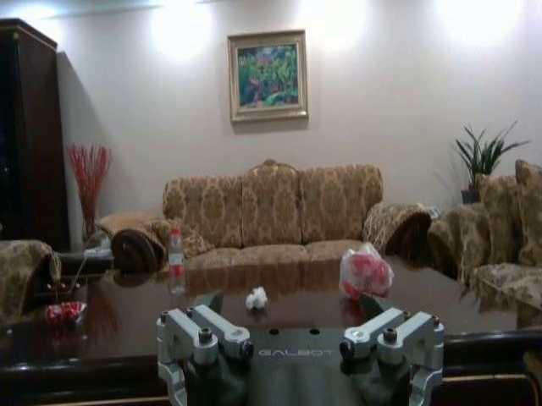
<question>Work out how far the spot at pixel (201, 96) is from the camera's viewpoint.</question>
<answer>2.75 meters</answer>
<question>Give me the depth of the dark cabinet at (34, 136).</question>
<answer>2.49 meters</answer>
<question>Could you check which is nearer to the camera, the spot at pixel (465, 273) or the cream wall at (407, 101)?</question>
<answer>the spot at pixel (465, 273)</answer>
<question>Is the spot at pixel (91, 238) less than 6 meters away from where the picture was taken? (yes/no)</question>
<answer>yes</answer>
